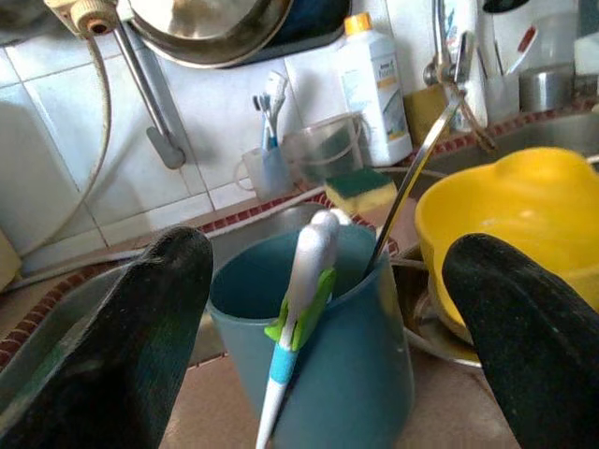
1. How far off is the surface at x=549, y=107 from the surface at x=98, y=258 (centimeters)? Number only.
78.9
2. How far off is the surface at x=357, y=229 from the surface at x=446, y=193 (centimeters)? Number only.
9.4
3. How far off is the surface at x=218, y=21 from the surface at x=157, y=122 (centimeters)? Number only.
16.9
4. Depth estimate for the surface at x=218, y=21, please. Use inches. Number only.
20.1
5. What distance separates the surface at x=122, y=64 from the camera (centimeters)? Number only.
55.9
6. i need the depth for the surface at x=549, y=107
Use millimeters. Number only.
660
